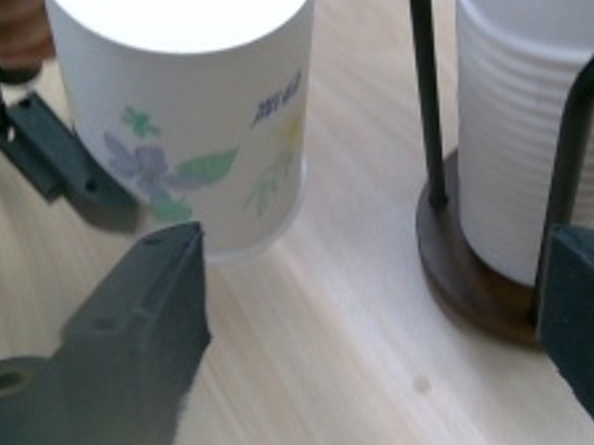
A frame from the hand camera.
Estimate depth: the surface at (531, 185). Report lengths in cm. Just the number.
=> 16.6
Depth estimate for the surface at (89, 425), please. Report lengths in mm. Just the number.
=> 67
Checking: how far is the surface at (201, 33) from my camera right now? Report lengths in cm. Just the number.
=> 10.4
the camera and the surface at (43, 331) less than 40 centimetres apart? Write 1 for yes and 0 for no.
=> 1
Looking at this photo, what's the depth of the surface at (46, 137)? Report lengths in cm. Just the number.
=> 14.4
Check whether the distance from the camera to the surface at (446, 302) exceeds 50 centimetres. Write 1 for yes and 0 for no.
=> 0
